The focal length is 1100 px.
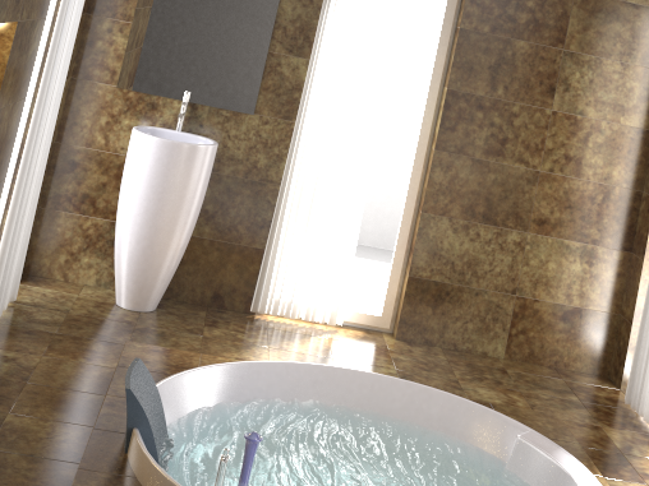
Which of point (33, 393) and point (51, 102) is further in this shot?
point (51, 102)

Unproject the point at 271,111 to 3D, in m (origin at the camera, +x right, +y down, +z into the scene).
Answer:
(-0.31, -0.72, 6.35)

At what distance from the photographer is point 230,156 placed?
6387 millimetres

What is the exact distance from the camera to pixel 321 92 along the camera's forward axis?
6.30m

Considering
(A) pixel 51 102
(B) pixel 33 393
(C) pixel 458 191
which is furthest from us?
(C) pixel 458 191

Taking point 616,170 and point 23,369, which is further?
point 616,170

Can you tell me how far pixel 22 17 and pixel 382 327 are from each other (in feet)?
10.0

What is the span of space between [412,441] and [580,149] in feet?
7.53

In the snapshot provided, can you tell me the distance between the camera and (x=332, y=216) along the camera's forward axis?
21.2 ft

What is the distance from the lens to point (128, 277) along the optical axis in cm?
613

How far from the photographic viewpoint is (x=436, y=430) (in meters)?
5.15

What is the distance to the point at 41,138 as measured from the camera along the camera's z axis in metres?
5.42

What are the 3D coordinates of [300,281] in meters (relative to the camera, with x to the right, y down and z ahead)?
(-0.13, 0.19, 6.50)

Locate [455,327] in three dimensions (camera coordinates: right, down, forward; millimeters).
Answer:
(748, 459, 6670)

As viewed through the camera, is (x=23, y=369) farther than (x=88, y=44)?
No

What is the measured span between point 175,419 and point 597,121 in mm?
3087

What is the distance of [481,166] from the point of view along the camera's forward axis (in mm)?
6487

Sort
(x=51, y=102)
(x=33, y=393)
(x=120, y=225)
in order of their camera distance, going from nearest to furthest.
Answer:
(x=33, y=393) → (x=51, y=102) → (x=120, y=225)

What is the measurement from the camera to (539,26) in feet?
20.8

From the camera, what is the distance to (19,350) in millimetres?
5327

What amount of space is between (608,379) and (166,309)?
8.31 feet

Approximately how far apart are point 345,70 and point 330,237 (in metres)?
0.93

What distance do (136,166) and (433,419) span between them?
2.01 m
